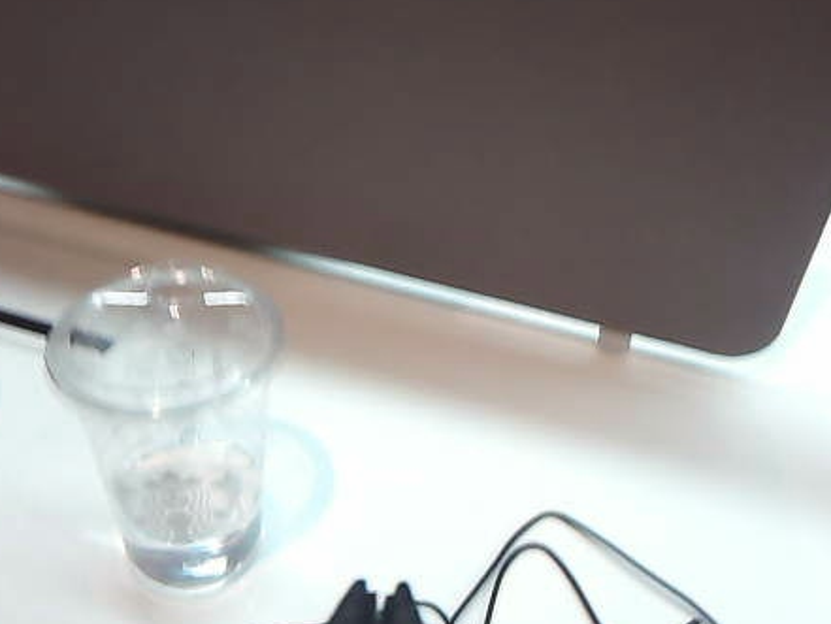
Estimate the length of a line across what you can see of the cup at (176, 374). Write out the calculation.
True size ≈ 15.4 cm
Edge pixels: (132, 271), (253, 549)
Size in the image = √((253 - 132)² + (549 - 271)²) = 303 px
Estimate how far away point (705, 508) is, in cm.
50.5
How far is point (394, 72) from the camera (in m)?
0.522
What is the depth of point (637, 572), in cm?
46.5
